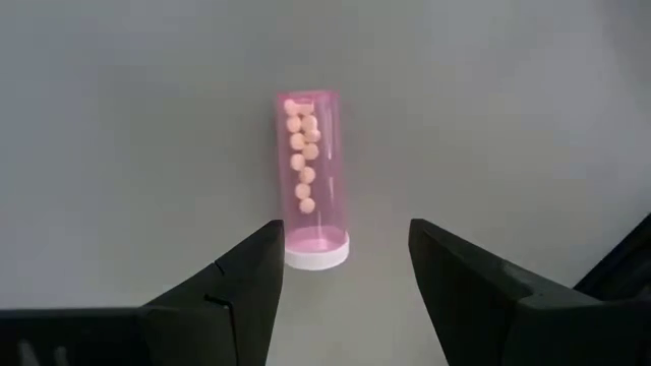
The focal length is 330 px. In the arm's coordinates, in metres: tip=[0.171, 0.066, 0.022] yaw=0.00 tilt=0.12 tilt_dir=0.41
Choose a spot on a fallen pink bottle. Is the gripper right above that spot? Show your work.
Fallen pink bottle: at (307, 177)
Going straight down, the gripper lands at: (346, 213)
Error right in the image: about -0.015 m
Error up in the image: about 0.016 m
Image right, in the arm's axes = (cos(yaw), sin(yaw)) = (cos(0.00), sin(0.00)) = (1.000, 0.000)
Image up, in the arm's axes = (-sin(yaw), cos(yaw)) = (0.000, 1.000)
Move = error right * image right + error up * image up = -0.015 * (1.000, 0.000) + 0.016 * (0.000, 1.000) = (-0.015, 0.016) m
Target = tip + move = (0.171, 0.066) + (-0.015, 0.016) = (0.156, 0.082) m
Distance to move = sqrt((-0.015)^2 + 0.016^2) = 0.022 m
Lined up (within 0.02 m)? 0.022 >= 0.02, so no
